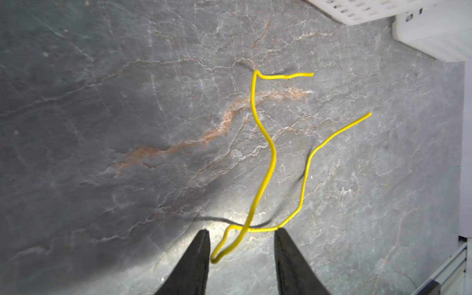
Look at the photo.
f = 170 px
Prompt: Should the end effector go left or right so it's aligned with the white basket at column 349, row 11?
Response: That's right.

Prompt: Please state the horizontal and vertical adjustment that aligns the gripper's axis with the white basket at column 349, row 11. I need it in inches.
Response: Move 4.2 in right and 4.8 in up.

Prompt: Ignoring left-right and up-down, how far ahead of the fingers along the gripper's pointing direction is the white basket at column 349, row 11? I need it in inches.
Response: I'd say 5.1 in.

